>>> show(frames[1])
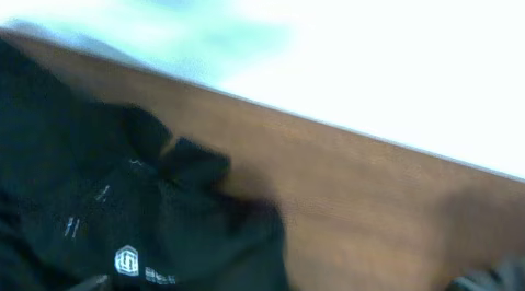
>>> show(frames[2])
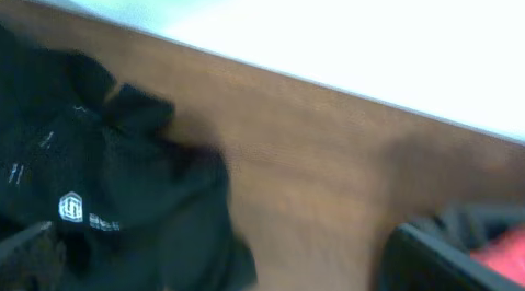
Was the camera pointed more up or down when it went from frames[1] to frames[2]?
Down
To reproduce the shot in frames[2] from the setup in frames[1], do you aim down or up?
Down
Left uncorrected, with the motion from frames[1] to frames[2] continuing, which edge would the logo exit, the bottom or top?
Top
